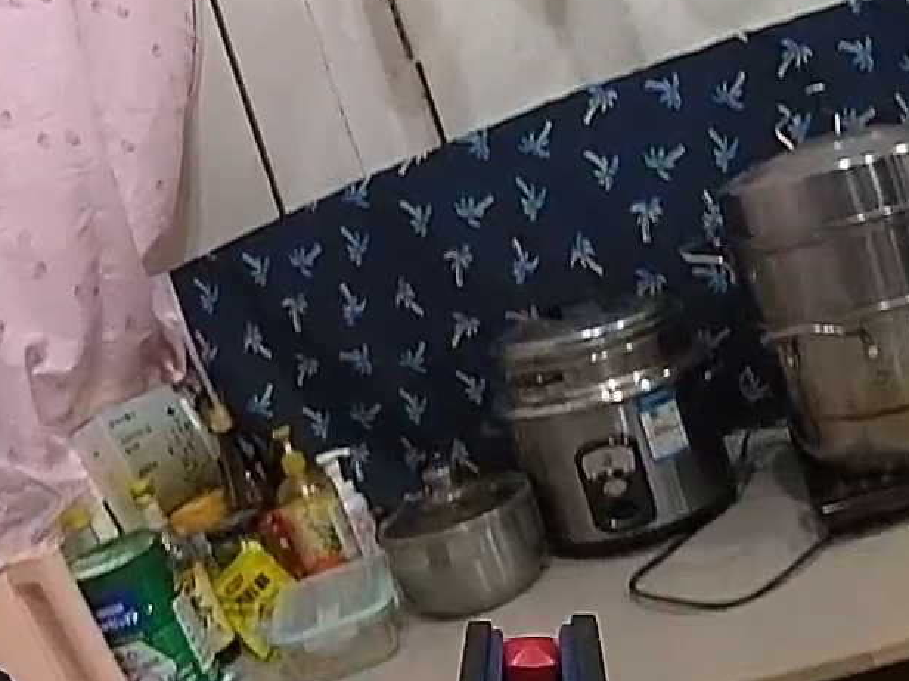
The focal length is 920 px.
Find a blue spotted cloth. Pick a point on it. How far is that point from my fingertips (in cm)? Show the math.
Where the fingertips would meet: at (540, 678), depth ≈ 12.9 cm
Blue spotted cloth: at (350, 323), depth ≈ 132.9 cm
Forward = object depth − fingertip depth = 132.9 − 12.9 = 120.0 cm
Right of the fingertips ≈ -27.1 cm
Down from the fingertips ≈ -18.8 cm
Total distance = √(forward² + right² + down²) = √(120.0² + (-27.1)² + (-18.8)²) = 124.5 cm
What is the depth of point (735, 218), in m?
0.903
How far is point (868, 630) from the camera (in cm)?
70.2
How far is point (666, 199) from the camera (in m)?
1.183
